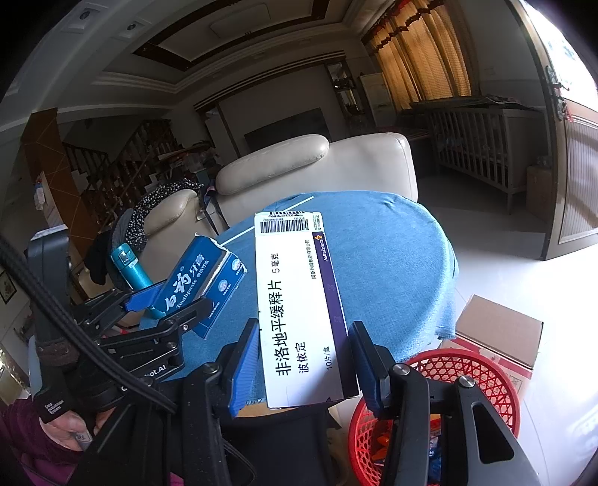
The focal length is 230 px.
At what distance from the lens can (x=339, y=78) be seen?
3.436 m

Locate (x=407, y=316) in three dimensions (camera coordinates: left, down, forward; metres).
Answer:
(-0.151, 0.076, 0.299)

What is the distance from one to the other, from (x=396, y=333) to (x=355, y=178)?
76.0 cm

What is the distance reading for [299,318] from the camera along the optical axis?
4.55 inches

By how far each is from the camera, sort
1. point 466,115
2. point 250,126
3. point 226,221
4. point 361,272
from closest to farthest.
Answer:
point 361,272 < point 226,221 < point 466,115 < point 250,126

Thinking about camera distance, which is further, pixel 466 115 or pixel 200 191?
pixel 466 115

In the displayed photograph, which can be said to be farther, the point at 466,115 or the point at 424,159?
the point at 424,159

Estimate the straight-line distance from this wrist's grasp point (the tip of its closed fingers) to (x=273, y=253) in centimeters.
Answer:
4.7

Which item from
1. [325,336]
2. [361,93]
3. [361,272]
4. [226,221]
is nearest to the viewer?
[325,336]

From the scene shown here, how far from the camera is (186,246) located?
108.1 centimetres

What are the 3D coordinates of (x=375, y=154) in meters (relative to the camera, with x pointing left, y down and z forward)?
(-0.299, -0.450, 0.836)

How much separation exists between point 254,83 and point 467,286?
4.826 meters

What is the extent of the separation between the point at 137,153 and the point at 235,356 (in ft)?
13.654

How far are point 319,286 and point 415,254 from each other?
342 mm

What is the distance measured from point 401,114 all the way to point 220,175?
3841 millimetres

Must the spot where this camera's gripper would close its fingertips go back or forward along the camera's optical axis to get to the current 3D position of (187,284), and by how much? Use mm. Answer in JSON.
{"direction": "forward", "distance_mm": 59}

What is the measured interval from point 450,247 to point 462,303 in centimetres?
74.0

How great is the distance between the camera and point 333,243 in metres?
0.540

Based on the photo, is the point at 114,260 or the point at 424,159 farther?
the point at 424,159

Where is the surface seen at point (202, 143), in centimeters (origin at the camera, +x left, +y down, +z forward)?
(198.9, -237.2, 376.6)

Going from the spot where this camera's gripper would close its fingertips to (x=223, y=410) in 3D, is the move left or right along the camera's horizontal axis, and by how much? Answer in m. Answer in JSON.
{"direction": "left", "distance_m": 0.027}

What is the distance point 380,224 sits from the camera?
1.776 feet

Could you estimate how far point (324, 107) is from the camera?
3.806 metres

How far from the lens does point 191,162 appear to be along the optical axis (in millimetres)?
2990

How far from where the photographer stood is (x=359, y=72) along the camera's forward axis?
3263 millimetres

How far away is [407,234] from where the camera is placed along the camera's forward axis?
46.4 cm

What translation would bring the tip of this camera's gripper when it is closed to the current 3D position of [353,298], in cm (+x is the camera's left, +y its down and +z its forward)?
(-8.3, 2.1, 24.0)
